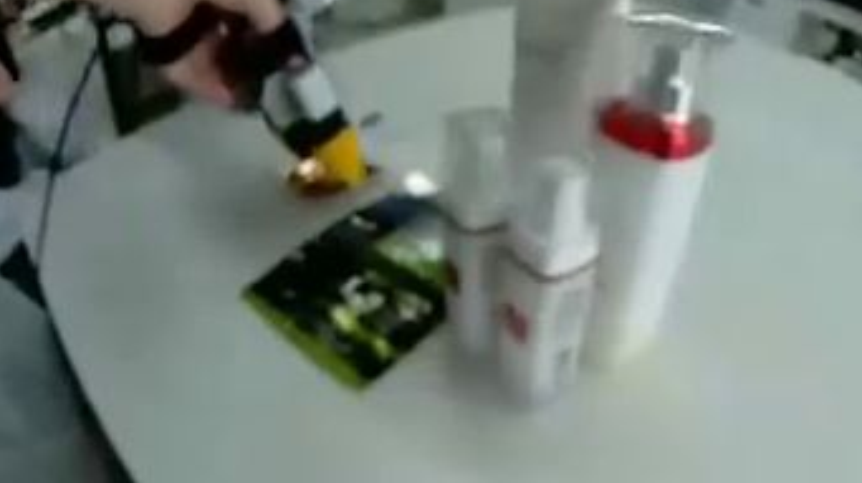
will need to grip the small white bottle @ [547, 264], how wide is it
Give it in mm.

35 mm

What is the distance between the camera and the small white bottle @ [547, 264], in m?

0.188 m

